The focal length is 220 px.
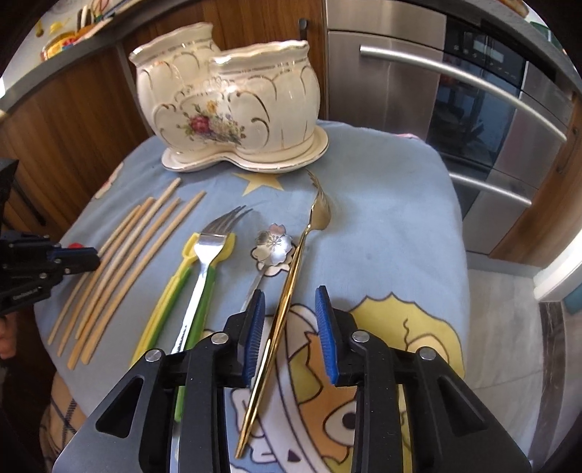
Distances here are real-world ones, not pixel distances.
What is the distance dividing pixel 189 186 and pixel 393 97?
1.207 ft

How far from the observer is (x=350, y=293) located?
132 millimetres

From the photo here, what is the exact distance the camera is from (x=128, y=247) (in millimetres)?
167

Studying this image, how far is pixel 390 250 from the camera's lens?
14.7 cm

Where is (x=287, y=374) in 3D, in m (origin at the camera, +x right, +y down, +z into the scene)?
(-0.002, 0.073, 0.107)

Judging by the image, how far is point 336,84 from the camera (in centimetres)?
32.5

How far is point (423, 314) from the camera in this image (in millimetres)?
117

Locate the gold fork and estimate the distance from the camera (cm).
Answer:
(291, 287), 13.6 cm

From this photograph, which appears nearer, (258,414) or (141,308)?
(258,414)

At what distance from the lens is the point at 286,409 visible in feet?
0.310

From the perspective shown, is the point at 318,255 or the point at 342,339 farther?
the point at 318,255

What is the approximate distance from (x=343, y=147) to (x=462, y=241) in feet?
0.496

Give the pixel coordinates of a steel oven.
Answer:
[473, 120]

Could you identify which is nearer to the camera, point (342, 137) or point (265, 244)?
point (265, 244)

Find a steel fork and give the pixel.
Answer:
[204, 262]

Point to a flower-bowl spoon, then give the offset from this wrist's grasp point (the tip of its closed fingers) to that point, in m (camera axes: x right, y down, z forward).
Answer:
[273,243], offset (-0.014, -0.034, 0.025)

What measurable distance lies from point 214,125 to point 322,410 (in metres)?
0.215

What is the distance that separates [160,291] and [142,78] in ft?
0.590

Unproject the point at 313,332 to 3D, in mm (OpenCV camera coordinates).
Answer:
(12, 52, 120)

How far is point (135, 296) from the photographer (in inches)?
5.43

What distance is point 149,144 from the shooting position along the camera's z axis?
26.9cm
